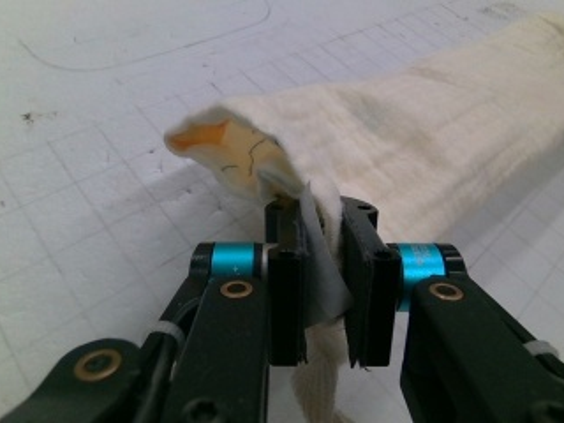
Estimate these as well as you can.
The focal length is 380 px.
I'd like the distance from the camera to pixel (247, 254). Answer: 3.3 inches
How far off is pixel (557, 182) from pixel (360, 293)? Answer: 7.4 inches
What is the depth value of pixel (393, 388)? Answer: 4.9 inches
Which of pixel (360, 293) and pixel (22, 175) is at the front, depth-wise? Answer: pixel (360, 293)
